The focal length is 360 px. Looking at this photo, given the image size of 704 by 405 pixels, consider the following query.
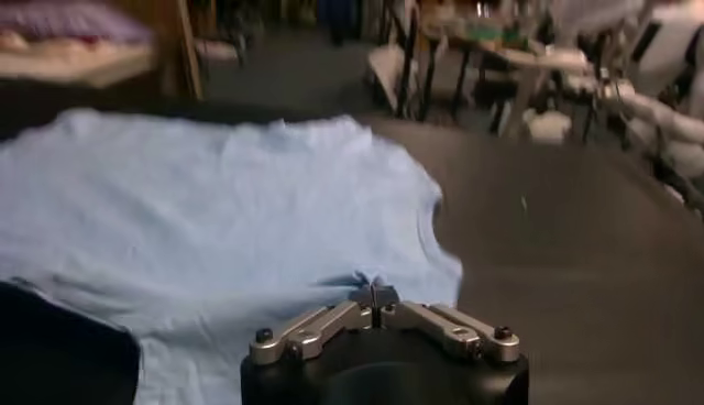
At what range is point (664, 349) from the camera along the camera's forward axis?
306 millimetres

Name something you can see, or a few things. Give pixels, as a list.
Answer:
- T-shirt (197, 208)

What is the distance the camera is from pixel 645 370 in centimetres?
28.8

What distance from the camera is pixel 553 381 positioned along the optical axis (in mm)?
272

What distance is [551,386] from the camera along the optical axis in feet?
0.881

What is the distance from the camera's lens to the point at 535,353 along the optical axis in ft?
0.952
